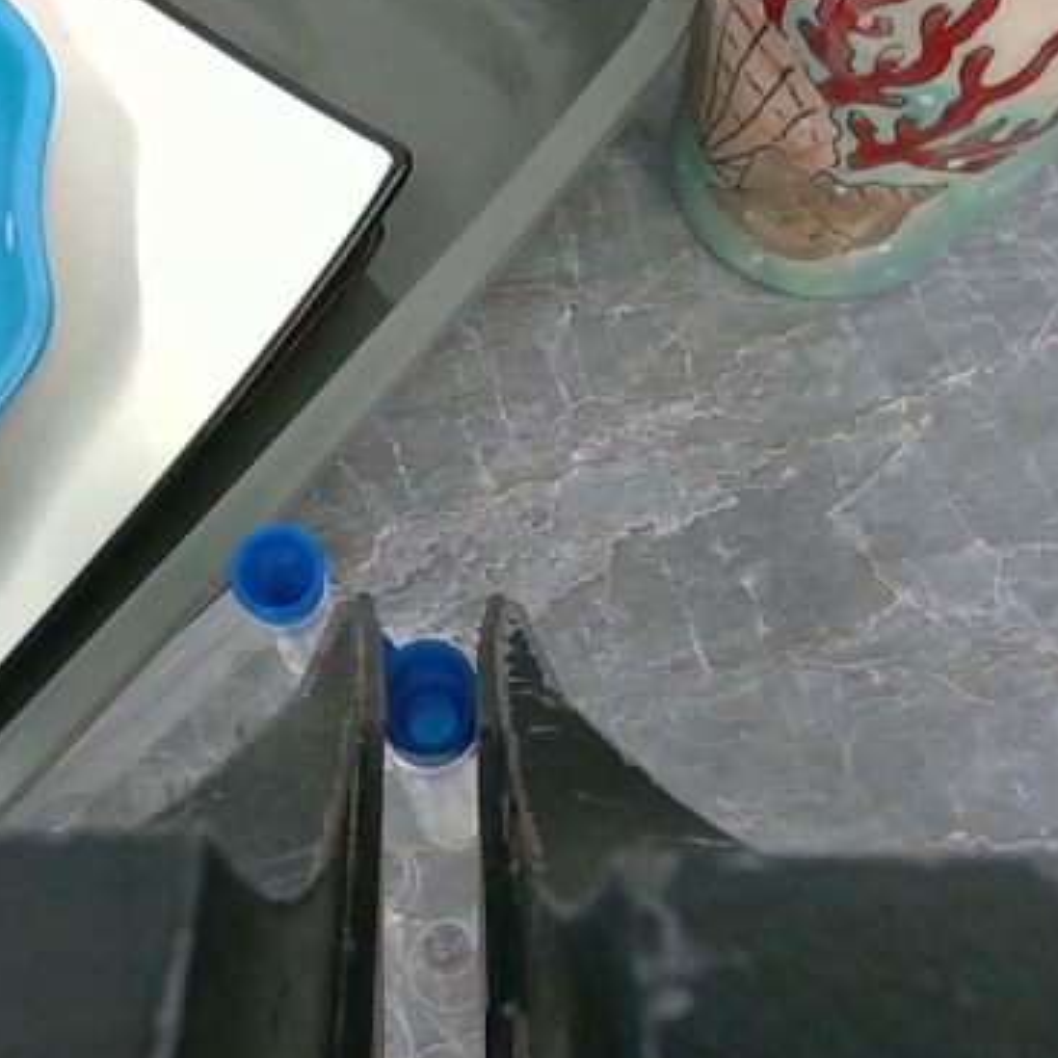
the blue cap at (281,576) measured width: 1.3 cm
